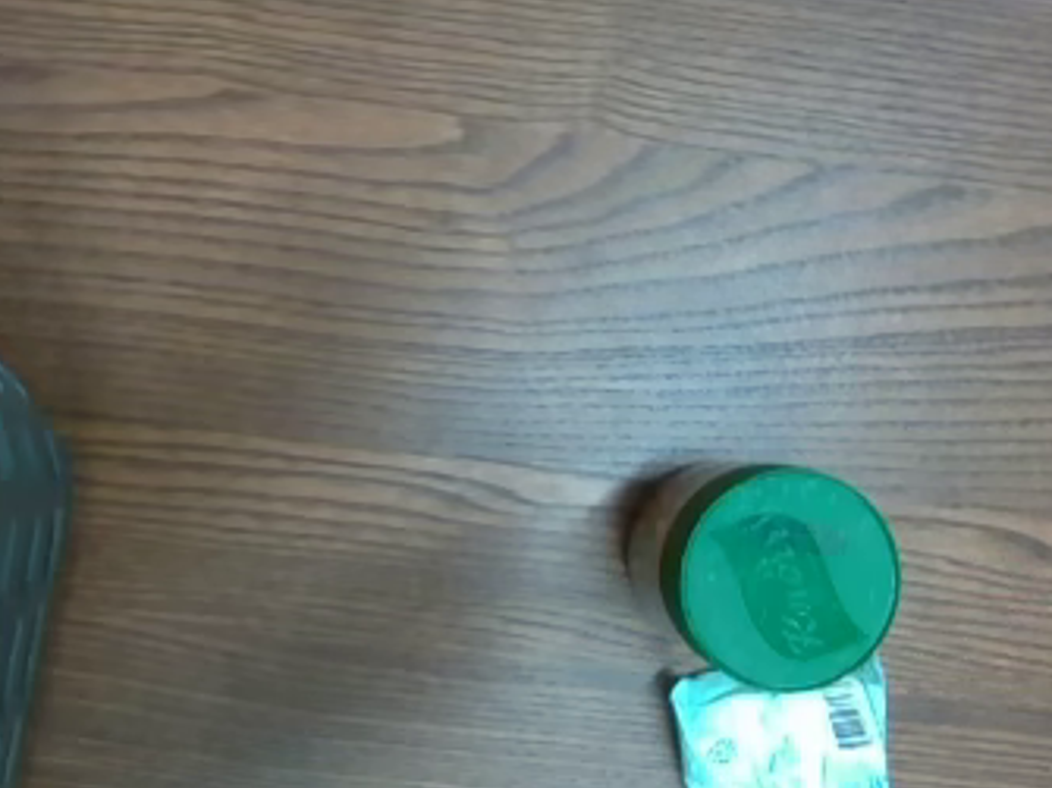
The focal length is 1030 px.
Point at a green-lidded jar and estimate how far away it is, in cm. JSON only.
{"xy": [767, 569], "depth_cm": 29.4}
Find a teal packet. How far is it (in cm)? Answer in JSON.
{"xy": [780, 748], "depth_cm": 35.7}
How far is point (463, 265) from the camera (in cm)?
37.0
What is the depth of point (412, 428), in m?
0.371
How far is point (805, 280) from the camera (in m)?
0.376
